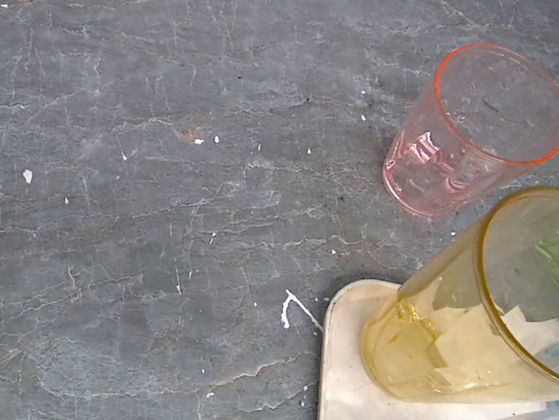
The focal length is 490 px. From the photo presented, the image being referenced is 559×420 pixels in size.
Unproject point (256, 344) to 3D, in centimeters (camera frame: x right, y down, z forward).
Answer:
(-1.6, 8.4, 31.9)

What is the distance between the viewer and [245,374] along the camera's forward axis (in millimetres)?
309

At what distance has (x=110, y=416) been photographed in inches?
10.78

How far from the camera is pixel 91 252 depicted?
1.030 feet

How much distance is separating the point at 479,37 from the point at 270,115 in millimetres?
217

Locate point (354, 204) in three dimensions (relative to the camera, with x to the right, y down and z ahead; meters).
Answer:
(0.052, -0.003, 0.387)

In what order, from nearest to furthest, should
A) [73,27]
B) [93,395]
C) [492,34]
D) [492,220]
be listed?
1. [492,220]
2. [93,395]
3. [73,27]
4. [492,34]

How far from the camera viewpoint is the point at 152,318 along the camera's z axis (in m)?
0.31

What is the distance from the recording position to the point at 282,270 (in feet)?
1.14

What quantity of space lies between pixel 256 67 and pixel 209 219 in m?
0.14

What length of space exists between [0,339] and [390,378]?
0.24m

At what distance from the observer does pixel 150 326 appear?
0.30 metres

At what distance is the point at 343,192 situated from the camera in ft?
1.28

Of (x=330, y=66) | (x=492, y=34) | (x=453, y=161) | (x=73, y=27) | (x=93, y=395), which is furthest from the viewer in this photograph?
(x=492, y=34)

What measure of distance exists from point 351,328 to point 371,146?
0.14m

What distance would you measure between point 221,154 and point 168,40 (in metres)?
0.11

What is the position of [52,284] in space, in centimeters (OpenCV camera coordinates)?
(-15.0, 4.6, 29.7)

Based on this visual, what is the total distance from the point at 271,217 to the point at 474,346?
17.1 cm

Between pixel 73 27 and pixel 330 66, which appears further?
pixel 330 66

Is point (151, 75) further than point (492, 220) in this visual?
Yes

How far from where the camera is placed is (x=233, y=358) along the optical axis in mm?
311

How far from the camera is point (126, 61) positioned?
38.8 centimetres
